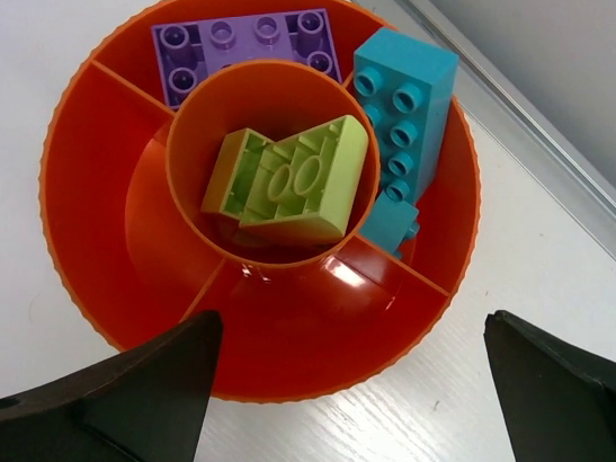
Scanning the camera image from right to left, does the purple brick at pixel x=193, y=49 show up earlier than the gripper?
no
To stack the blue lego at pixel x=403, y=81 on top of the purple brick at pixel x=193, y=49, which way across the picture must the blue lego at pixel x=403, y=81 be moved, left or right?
left
